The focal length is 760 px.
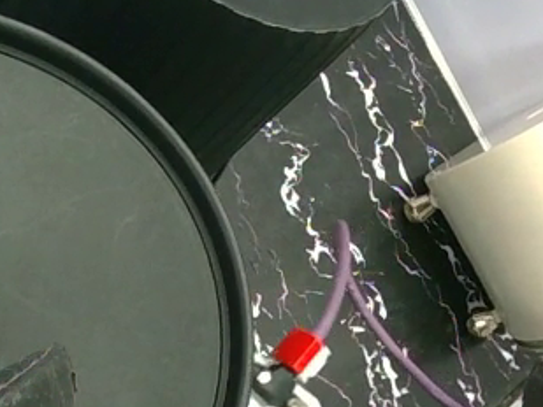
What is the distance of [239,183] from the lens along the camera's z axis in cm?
63.4

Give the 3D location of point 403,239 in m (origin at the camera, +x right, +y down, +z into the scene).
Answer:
(0.124, 0.034, 0.705)

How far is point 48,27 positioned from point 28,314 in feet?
0.540

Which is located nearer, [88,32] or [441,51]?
[88,32]

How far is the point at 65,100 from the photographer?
0.306 metres

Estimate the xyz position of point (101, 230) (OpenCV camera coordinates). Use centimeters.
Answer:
(-6.8, 1.1, 30.9)

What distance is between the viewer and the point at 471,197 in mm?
627

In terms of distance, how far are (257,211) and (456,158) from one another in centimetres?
22.0

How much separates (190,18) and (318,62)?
7.6cm

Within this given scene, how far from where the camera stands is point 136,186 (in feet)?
1.034

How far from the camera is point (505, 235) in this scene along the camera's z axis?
2.014ft

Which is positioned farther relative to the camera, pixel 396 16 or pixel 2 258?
pixel 396 16

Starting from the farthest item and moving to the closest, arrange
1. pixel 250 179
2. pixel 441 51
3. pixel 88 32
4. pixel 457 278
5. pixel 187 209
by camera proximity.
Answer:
1. pixel 441 51
2. pixel 457 278
3. pixel 250 179
4. pixel 88 32
5. pixel 187 209

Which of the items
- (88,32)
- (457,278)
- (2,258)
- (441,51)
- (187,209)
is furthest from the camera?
(441,51)

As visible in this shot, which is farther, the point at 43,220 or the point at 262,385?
the point at 262,385

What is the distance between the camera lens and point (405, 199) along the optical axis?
0.720m

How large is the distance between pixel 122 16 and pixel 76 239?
11.2 cm

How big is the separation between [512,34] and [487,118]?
8.8 centimetres

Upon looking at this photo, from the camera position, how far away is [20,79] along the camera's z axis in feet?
0.985

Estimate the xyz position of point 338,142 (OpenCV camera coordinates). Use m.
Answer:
(0.062, -0.054, 0.699)

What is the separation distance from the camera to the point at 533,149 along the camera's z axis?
22.45 inches

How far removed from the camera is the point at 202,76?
378 millimetres

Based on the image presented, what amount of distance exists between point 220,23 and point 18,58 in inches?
3.47
